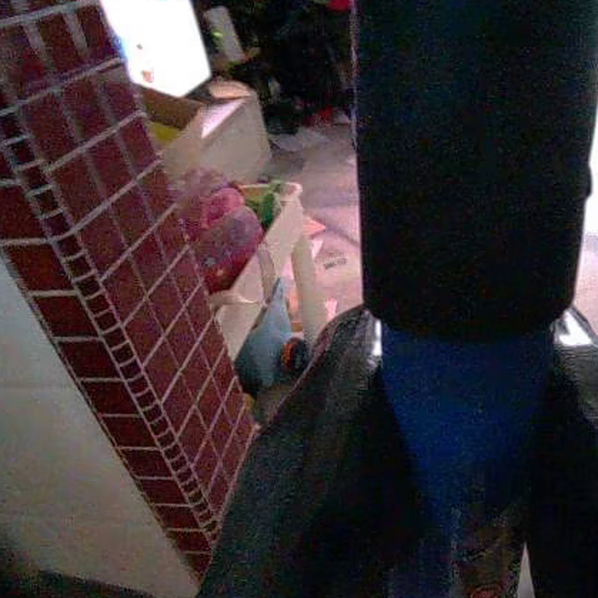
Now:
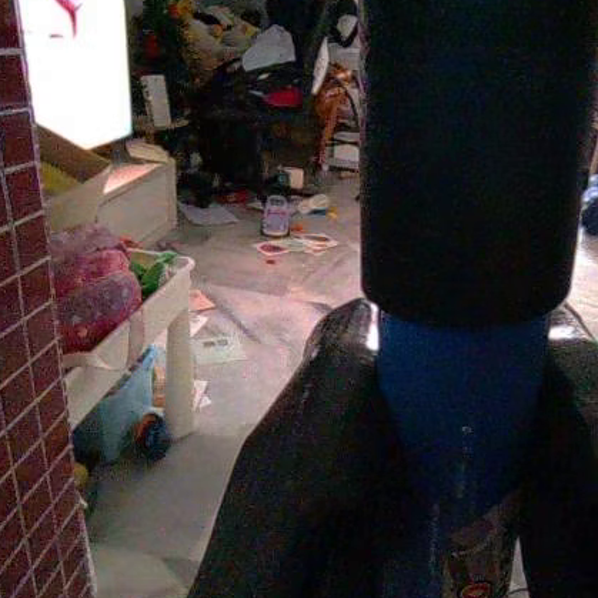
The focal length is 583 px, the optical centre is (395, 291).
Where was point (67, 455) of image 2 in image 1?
[235, 386]
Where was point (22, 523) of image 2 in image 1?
[213, 448]
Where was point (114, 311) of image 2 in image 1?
[242, 248]
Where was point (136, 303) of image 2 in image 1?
[258, 236]
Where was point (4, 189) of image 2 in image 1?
[121, 144]
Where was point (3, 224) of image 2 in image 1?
[129, 180]
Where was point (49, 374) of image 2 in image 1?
[202, 315]
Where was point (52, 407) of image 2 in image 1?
[212, 344]
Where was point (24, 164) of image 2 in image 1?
[132, 115]
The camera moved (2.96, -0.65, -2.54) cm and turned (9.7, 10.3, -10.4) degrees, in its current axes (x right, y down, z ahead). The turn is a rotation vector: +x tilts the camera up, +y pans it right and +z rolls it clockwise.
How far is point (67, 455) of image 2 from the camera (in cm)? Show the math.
Match in image 1: (235, 386)
Lens distortion: small
With the camera's turn undone = (235, 386) rotated by (-9.7, -10.3, 10.4) degrees = (80, 457)
Shift in x = 80 - 67 = 13 px
Pixels from centre = 80 - 395 = -315 px
Depth = (focal length · move right - pixels from centre · move ahead) / shift = (583 · 2.96 - (-315) · (-2.54)) / 13 = (1725.68 - 800.1) / 13 = 925.58 / 13 = 71.2 cm
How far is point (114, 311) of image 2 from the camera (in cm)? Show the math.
Match in image 1: (242, 248)
Lens distortion: small
With the camera's turn undone = (242, 248) rotated by (-9.7, -10.3, 10.4) degrees = (126, 308)
Shift in x = 126 - 114 = 12 px
Pixels from centre = 126 - 395 = -269 px
Depth = (focal length · move right - pixels from centre · move ahead) / shift = (583 · 2.96 - (-269) · (-2.54)) / 12 = (1725.68 - 683.26) / 12 = 1042.42 / 12 = 86.9 cm
